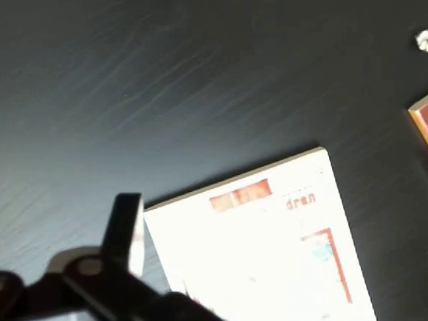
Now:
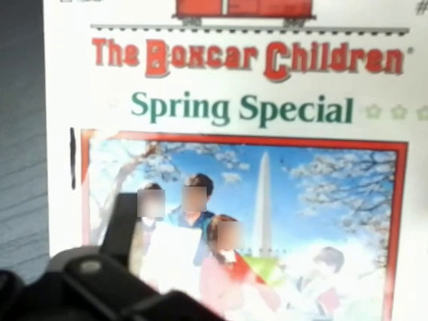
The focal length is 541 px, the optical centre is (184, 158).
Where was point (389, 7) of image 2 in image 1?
[300, 177]
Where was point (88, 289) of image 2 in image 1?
on the gripper
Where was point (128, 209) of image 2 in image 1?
on the gripper
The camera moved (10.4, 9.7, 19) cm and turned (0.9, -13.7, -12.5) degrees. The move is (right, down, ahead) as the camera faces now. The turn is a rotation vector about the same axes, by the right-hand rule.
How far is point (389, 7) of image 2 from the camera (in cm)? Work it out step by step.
Match in image 1: (300, 177)
Lens distortion: small
Without the rotation = (300, 177) rotated by (-0.9, 13.7, 12.5) degrees = (436, 229)
Parallax in y = 229 − 7 = 222 px
Pixels from centre = 229 − 158 = 71 px
Depth = (focal length × move down − pixels from centre × move ahead) ÷ parallax = (541 × 9.7 − 71 × 19) ÷ 222 = (5247.7 − 1349) ÷ 222 = 3898.7 ÷ 222 = 17.6 cm
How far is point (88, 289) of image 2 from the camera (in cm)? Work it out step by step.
Match in image 1: it moves with the camera, so can't triangulate
Depth by eye ≈ 10.8 cm
